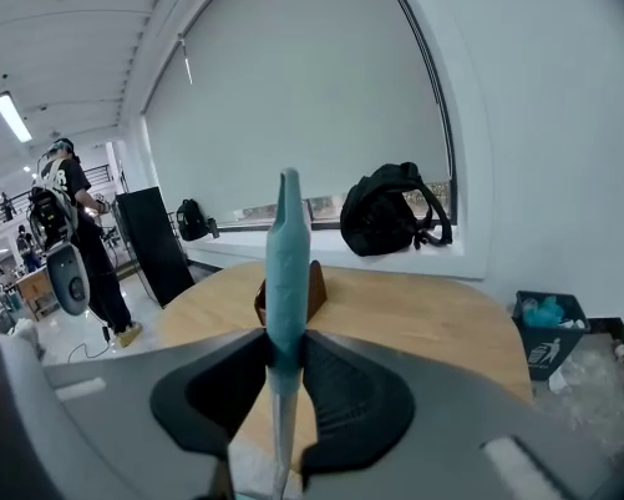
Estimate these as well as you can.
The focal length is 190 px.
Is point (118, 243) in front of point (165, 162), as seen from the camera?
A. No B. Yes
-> A
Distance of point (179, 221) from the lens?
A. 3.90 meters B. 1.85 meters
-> B
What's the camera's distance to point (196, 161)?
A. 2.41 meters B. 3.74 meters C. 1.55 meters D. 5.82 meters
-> C
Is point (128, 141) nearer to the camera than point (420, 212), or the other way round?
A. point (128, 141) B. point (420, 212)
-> B
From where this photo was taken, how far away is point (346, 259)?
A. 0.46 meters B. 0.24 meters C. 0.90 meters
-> C
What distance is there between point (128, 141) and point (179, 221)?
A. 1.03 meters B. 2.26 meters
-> B
